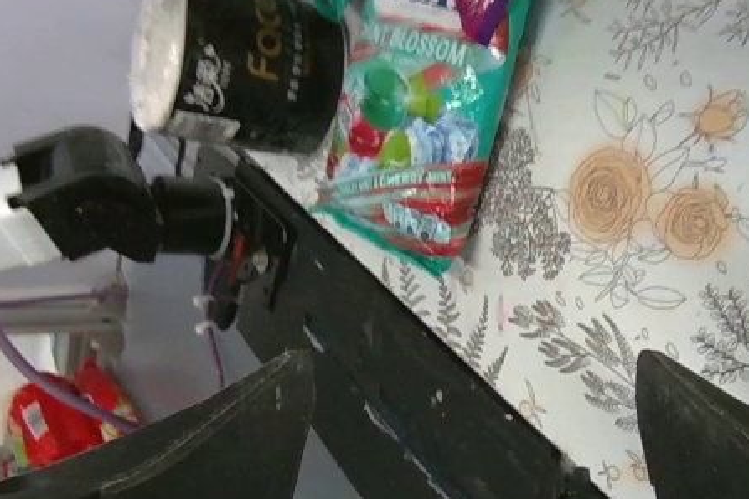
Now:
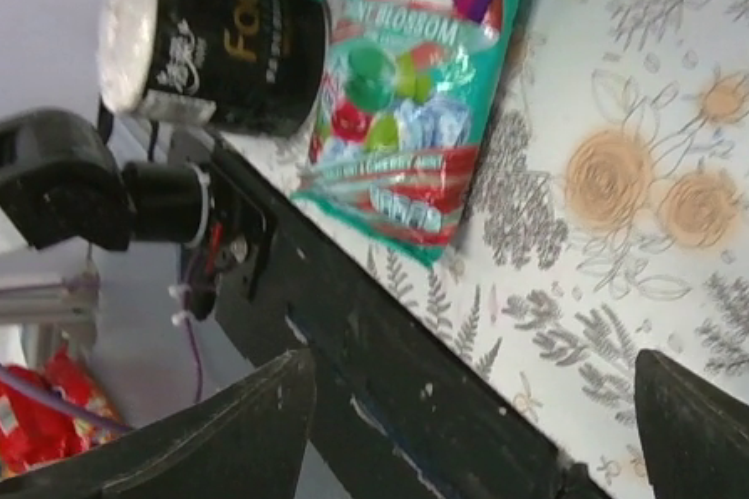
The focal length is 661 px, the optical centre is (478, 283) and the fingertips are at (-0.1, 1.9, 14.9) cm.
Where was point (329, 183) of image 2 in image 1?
[345, 197]
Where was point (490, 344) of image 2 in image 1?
[497, 352]
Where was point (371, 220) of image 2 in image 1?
[384, 232]
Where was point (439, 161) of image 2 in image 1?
[449, 176]
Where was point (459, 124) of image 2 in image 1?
[468, 141]
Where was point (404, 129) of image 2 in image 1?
[416, 146]
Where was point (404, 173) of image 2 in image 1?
[415, 188]
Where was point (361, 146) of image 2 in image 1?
[375, 162]
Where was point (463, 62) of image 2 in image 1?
[471, 82]
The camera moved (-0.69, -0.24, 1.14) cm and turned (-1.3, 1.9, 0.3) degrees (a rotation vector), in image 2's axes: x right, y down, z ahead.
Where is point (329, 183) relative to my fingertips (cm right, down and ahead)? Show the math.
In image 1: (345, 197)
Lens distortion: small
Without the rotation = (345, 197) rotated by (1.3, -1.9, -0.3) degrees = (321, 182)
Parallax in x = 321 - 329 = -8 px, too small to triangulate
Depth ≈ 34.5 cm
Right of the camera = (x - centre x) · depth / focal length = (329 - 478) · 34.5 / 661 = -7.8 cm
Down from the camera = (y - centre y) · depth / focal length = (183 - 283) · 34.5 / 661 = -5.2 cm
From the fingertips = (right, down, depth) - fingertips = (-7.8, -5.2, 34.5) - (-0.1, 1.9, 14.9) = (-7.7, -7.1, 19.6) cm
Between the fingers? no
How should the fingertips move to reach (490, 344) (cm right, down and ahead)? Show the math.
In image 1: (497, 352)
Lens distortion: small
Without the rotation = (497, 352) rotated by (1.3, -1.9, -0.3) degrees = (475, 337)
Parallax in x = 475 - 490 = -15 px
Pixels from centre = 475 - 478 = -3 px
Depth = (focal length · move right - pixels from centre · move ahead) / parallax = (661 · (-0.69) - (-3) · 1.14) / (-15) = (-456.09 - (-3.42)) / (-15) = -452.67 / (-15) = 30.2 cm
Right of the camera = (x - centre x) · depth / focal length = (490 - 478) · 30.2 / 661 = 0.5 cm
Down from the camera = (y - centre y) · depth / focal length = (344 - 283) · 30.2 / 661 = 2.8 cm
From the fingertips = (right, down, depth) - fingertips = (0.5, 2.8, 30.2) - (-0.1, 1.9, 14.9) = (0.6, 0.9, 15.3) cm
Between the fingers? no
